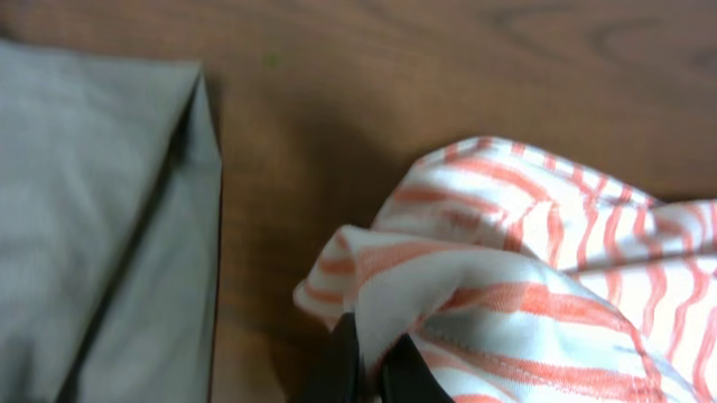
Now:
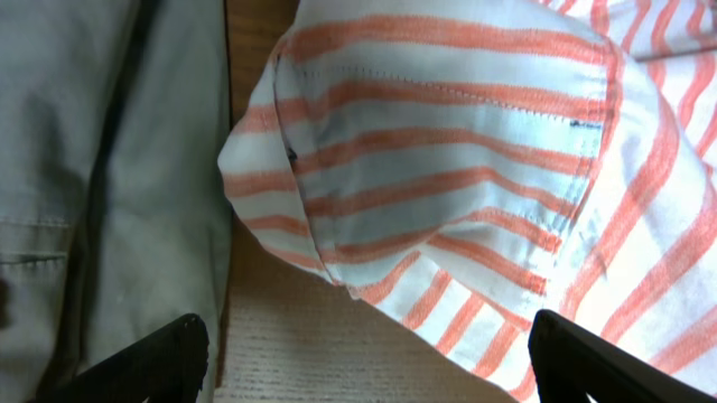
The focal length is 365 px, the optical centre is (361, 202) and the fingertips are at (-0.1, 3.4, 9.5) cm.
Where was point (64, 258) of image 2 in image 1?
out of view
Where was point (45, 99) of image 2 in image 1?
[26, 332]
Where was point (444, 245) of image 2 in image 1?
out of view
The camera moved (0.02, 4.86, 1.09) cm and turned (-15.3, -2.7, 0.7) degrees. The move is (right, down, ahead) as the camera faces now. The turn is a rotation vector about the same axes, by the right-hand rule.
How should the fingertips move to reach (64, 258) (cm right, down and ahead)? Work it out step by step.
Match in image 1: out of view, so can't triangulate
Depth by eye: about 13.5 cm
Right of the camera: about -11.2 cm
Down from the camera: about 2.1 cm
From the fingertips = (right, down, depth) - fingertips = (-11.2, 2.1, 13.5) - (-0.1, 3.4, 9.5) = (-11.1, -1.3, 4.0) cm
Between the fingers? no
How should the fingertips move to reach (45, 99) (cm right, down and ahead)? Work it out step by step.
Match in image 1: (26, 332)
Lens distortion: small
Without the rotation = (26, 332) rotated by (15.3, 2.7, -0.7) degrees = (74, 230)
Shift in y = 230 - 99 = 131 px
Pixels from centre = 230 - 202 = 28 px
Depth = (focal length * move down - pixels from centre * move ahead) / shift = (365 * 4.86 - 28 * 1.09) / 131 = (1773.9 - 30.52) / 131 = 1743.38 / 131 = 13.3 cm
Right of the camera: about -11.7 cm
Down from the camera: about -3.8 cm
From the fingertips = (right, down, depth) - fingertips = (-11.7, -3.8, 13.3) - (-0.1, 3.4, 9.5) = (-11.6, -7.2, 3.8) cm
Between the fingers? no
